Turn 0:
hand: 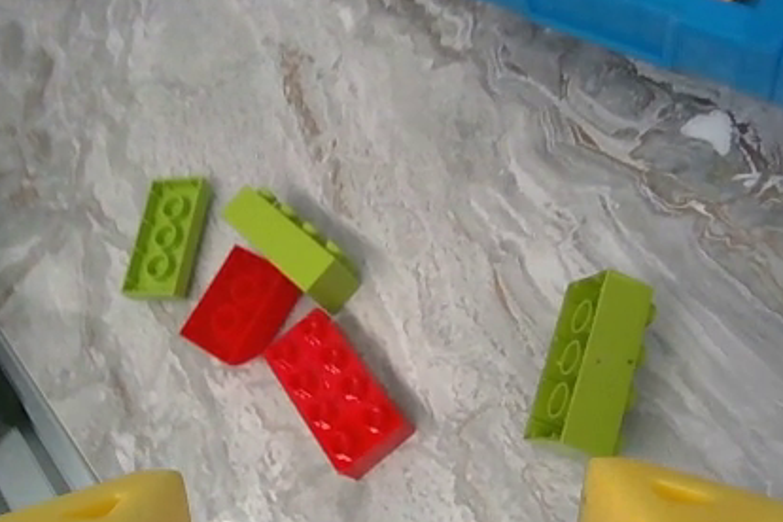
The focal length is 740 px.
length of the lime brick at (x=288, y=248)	69 mm
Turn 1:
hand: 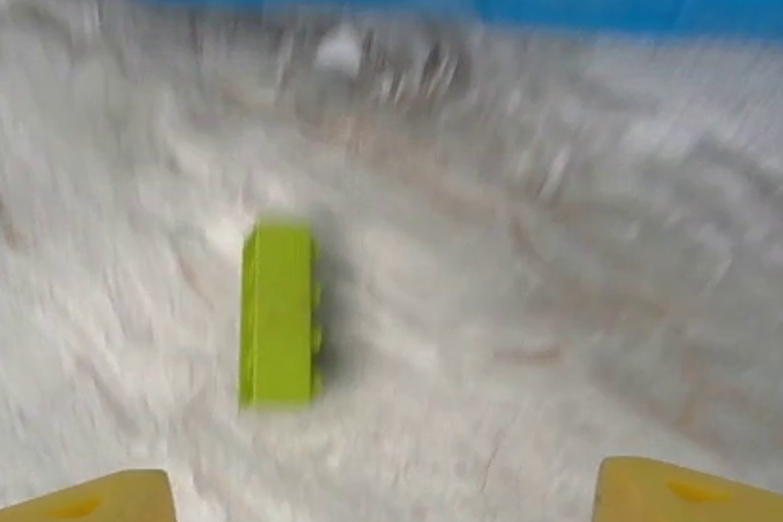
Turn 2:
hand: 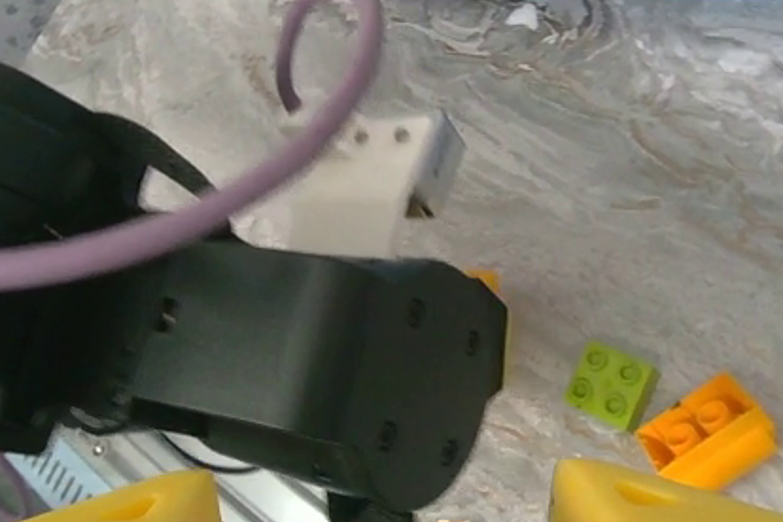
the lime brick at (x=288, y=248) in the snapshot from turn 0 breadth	23 mm
